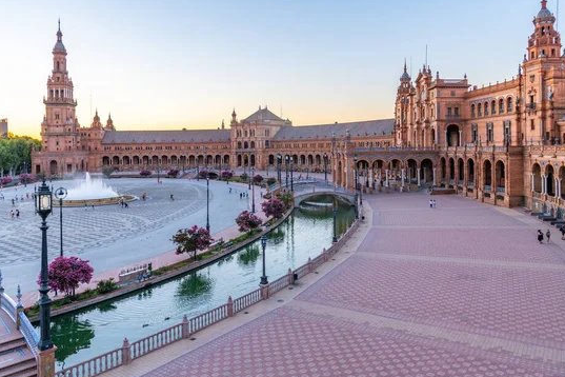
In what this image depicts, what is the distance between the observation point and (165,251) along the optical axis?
37.7 metres

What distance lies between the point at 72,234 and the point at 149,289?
19777 millimetres

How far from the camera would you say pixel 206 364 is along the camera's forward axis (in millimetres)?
16421

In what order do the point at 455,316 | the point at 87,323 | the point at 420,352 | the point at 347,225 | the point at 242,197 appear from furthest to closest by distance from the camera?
the point at 242,197, the point at 347,225, the point at 87,323, the point at 455,316, the point at 420,352

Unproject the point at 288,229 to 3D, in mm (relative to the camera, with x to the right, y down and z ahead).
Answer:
(693, 4400, 52344)

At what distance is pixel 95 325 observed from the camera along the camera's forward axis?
2426 cm

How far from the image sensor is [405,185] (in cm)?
7519

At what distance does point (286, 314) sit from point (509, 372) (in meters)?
9.23

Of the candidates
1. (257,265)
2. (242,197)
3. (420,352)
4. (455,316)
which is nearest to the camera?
(420,352)

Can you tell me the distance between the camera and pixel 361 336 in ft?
60.5

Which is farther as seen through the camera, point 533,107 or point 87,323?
point 533,107

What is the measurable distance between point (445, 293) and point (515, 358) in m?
7.36

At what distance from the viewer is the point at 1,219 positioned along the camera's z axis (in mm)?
54935

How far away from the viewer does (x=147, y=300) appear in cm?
2774

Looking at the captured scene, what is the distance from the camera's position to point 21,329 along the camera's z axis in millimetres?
16497

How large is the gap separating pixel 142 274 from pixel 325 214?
119ft

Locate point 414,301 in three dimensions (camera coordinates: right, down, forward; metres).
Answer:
(6.16, 5.29, 22.44)

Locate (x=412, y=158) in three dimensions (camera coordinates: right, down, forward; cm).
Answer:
(2093, -480, 7665)

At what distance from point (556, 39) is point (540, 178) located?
64.0 ft

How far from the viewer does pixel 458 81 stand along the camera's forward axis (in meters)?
77.1

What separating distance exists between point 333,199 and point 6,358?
63422mm
